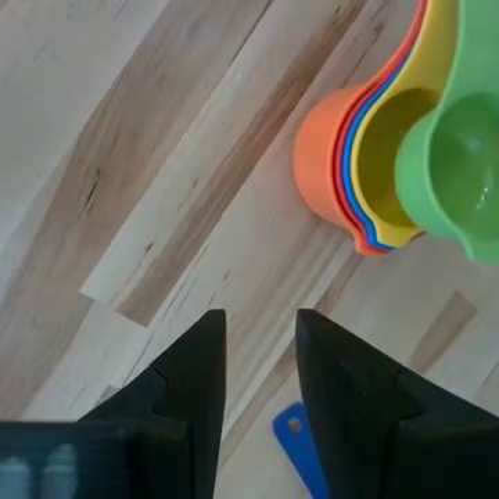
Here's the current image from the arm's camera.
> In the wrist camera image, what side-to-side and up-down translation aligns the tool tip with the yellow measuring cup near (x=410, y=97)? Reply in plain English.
Move the gripper 7.7 centimetres right and 5.3 centimetres up.
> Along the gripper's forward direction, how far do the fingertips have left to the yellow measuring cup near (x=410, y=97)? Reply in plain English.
Around 12.6 centimetres forward.
